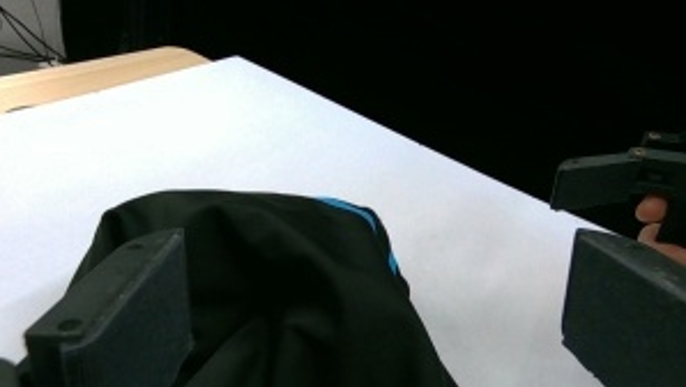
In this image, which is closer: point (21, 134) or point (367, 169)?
Point (21, 134).
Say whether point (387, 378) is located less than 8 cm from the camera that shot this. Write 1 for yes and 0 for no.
0
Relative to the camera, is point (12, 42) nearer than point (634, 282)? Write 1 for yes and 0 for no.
0
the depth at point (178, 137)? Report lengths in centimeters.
43 cm.
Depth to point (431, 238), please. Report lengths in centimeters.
40 cm.
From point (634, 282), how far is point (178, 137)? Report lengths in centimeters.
41 cm.
